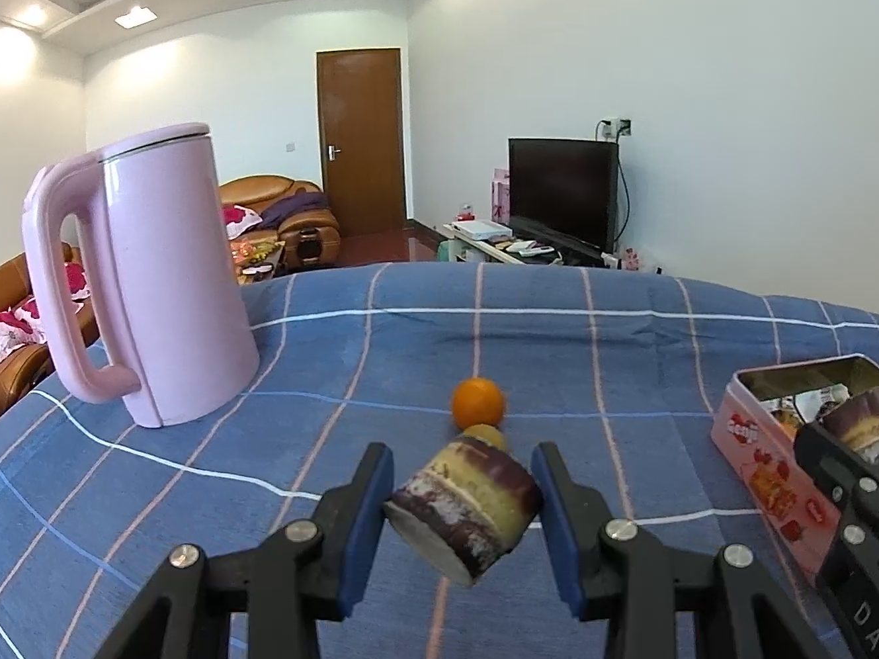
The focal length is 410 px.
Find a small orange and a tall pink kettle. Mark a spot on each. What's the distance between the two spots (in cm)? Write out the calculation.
Small orange: at (478, 401), depth ≈ 24.3 cm
Tall pink kettle: at (143, 196), depth ≈ 18.9 cm
Difference in the image plane ≈ 25.4 cm
Depth difference = 24.3 − 18.9 = 5.4 cm
Distance = √(difference in the image plane² + depth difference²) = √(25.4² + 5.4²) = 26.0 cm
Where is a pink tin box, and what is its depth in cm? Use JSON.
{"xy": [750, 437], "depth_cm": 19.4}
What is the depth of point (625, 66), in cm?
125.7
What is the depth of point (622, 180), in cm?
137.5
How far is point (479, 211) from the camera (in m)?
2.760
